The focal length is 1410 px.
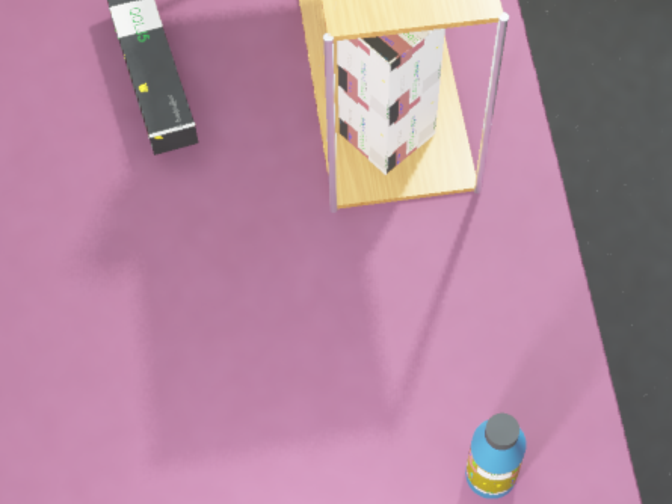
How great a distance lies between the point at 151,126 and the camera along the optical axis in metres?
1.476

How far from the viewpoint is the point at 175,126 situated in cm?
147.6

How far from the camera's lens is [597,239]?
2.160m

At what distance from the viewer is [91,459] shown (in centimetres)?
135.1

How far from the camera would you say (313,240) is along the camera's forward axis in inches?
57.26

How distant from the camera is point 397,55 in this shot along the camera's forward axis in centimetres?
130.6

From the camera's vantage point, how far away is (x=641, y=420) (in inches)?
79.67

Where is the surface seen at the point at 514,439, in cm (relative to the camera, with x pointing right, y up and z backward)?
(15.5, -16.4, -122.4)

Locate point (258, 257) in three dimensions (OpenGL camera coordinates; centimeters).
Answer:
(-7.8, -0.5, -144.6)

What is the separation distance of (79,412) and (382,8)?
1.602ft

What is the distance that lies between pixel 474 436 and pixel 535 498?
0.113 meters

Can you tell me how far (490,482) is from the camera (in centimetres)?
128.3
